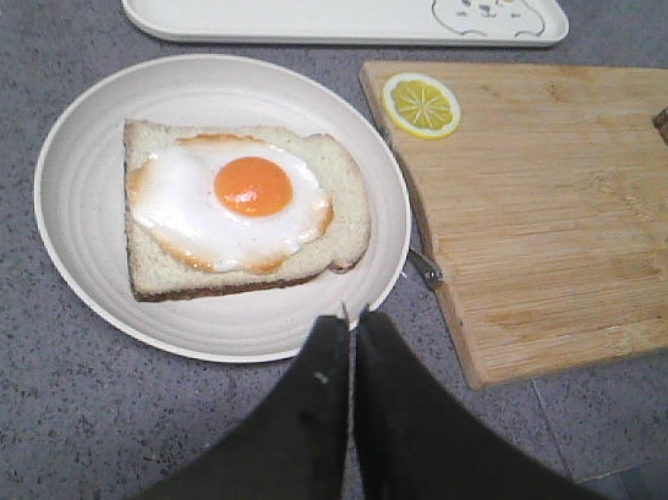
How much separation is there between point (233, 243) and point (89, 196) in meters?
0.082

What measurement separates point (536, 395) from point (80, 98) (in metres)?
0.300

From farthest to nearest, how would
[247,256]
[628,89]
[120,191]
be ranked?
[628,89] > [120,191] > [247,256]

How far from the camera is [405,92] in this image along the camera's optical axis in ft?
1.342

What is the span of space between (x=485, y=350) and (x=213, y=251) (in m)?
0.156

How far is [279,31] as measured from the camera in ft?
1.378

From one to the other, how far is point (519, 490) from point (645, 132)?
1.557 ft

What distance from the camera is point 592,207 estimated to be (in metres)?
0.410

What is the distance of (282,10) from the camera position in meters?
0.442

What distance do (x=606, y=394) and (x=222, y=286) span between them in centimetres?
23.2

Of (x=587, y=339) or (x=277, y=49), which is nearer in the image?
(x=587, y=339)

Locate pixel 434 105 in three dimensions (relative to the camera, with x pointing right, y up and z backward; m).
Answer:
(0.070, 0.100, -0.411)

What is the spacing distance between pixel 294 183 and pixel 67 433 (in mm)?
163

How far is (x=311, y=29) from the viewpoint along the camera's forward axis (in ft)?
1.443

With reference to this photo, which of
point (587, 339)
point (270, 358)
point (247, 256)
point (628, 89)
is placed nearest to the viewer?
point (270, 358)

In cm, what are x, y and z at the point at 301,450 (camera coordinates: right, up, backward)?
(-0.4, -2.4, -7.4)

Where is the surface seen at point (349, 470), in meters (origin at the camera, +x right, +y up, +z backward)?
(0.008, -0.105, -0.296)

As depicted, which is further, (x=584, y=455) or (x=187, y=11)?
(x=187, y=11)

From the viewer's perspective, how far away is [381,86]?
40.9 centimetres

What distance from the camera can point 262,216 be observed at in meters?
0.321

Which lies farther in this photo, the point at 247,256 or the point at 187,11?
the point at 187,11

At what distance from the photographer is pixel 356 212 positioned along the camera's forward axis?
0.349 m

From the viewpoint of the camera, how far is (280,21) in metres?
0.436
